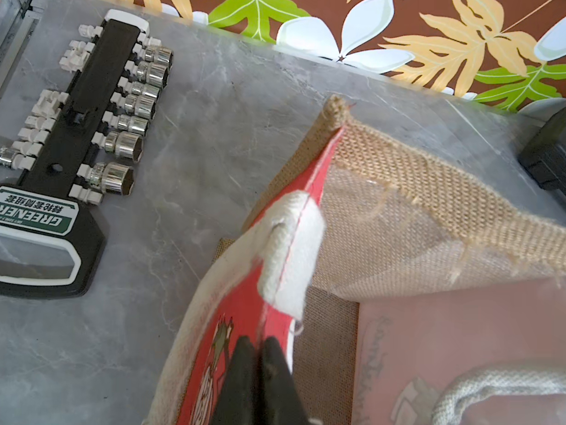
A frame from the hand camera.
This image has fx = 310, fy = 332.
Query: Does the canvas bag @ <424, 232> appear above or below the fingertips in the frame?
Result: above
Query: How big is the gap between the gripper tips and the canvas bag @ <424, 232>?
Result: 12.1 centimeters
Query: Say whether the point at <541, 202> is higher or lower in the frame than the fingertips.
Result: higher
